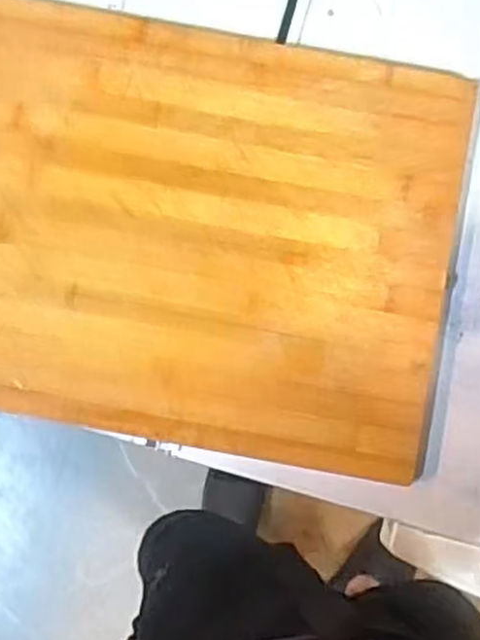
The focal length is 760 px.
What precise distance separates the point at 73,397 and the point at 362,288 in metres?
0.239

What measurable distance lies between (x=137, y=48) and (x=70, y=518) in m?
1.086

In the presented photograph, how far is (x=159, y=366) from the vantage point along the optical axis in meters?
0.586

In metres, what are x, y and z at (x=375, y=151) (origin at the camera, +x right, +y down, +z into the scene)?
(0.105, -0.131, 0.599)

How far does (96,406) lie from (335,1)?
38.1cm

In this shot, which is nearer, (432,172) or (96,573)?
(432,172)

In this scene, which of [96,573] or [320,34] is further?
[96,573]

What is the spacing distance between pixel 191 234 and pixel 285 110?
12.2 centimetres

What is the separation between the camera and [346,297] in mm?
593

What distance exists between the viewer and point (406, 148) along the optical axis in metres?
0.598

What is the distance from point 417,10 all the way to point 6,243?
39.0cm

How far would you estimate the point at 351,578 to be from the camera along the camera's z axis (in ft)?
4.642

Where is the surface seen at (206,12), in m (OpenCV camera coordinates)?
(-0.028, -0.252, 0.630)

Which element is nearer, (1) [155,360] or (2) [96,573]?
(1) [155,360]

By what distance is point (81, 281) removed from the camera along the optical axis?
0.589 m

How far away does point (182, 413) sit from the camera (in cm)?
58.2

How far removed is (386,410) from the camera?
583 millimetres

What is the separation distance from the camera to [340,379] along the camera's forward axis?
1.919 feet

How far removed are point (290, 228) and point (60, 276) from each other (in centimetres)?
18.3

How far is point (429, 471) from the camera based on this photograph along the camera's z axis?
0.603 metres

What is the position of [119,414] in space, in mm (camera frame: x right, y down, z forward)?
(-94, 74, 582)
